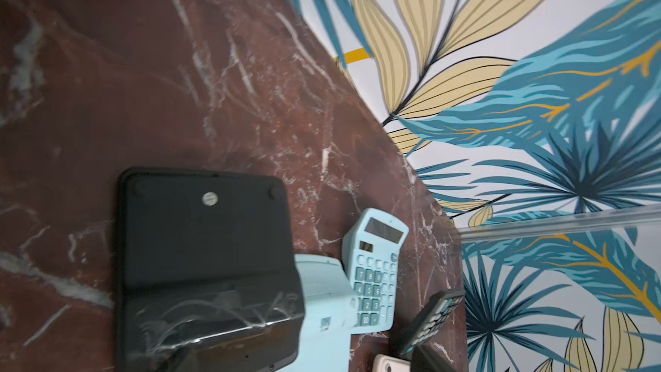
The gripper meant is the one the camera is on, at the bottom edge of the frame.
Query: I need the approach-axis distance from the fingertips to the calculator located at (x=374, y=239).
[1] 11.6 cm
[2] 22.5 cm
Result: 2
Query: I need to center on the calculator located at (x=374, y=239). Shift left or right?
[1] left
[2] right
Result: 2
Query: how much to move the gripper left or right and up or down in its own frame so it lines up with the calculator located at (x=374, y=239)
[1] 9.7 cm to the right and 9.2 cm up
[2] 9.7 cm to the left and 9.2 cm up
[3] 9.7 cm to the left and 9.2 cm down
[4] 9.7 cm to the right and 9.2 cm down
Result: 4
